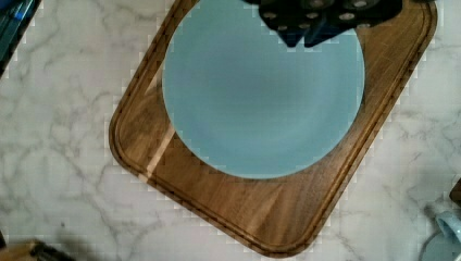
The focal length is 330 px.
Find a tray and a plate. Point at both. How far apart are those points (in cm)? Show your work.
Tray: pixel (271, 212), depth ≈ 43.6 cm
Plate: pixel (263, 99), depth ≈ 43.7 cm
Difference across the image ≈ 14.8 cm
Depth difference = 43.7 - 43.6 = 0.1 cm
Total distance = √(difference across the image² + depth difference²) = √(14.8² + 0.1²) = 14.8 cm
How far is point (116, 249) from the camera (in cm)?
47.5
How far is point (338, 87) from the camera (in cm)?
41.5
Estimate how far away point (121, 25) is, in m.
0.49
